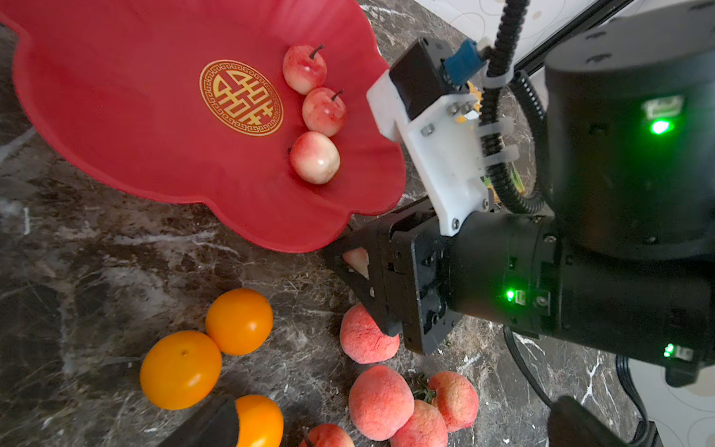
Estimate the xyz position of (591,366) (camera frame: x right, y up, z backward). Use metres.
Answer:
(0.366, -0.209, -0.458)

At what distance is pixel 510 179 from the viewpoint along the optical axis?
159mm

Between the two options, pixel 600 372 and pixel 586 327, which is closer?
pixel 586 327

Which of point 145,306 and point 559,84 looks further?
point 145,306

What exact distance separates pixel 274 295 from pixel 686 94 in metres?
0.213

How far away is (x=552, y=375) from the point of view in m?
0.386

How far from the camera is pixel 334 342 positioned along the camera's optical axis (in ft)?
0.758

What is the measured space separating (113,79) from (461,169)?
7.85 inches

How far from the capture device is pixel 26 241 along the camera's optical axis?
0.163m

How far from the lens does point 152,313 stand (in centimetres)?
17.9

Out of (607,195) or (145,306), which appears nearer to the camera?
(607,195)

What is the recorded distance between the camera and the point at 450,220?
0.525 ft

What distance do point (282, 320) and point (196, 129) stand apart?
0.428 feet

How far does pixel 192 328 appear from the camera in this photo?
0.186 metres

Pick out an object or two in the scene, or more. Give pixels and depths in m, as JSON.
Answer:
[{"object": "oranges", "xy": [180, 369], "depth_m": 0.152}, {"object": "bowl", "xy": [127, 109], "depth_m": 0.194}]

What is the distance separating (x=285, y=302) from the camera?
22.1 centimetres

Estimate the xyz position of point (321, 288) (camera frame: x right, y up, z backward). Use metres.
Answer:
(-0.025, -0.046, -0.241)

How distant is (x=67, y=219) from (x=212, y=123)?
0.096 meters
